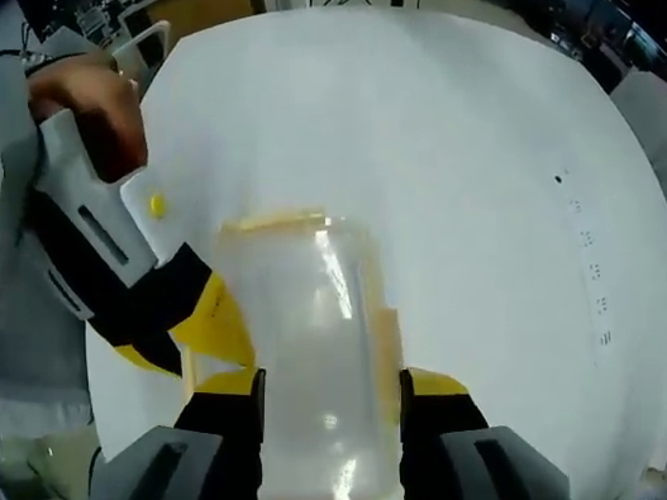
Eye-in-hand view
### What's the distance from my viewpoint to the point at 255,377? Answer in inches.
3.6 inches

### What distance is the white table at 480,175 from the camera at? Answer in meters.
0.244 meters

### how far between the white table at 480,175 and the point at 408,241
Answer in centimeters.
11.8 centimeters

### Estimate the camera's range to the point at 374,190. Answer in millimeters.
237 millimeters

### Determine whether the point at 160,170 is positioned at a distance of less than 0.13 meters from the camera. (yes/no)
no

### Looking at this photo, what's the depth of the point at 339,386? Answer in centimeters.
18.5 centimeters

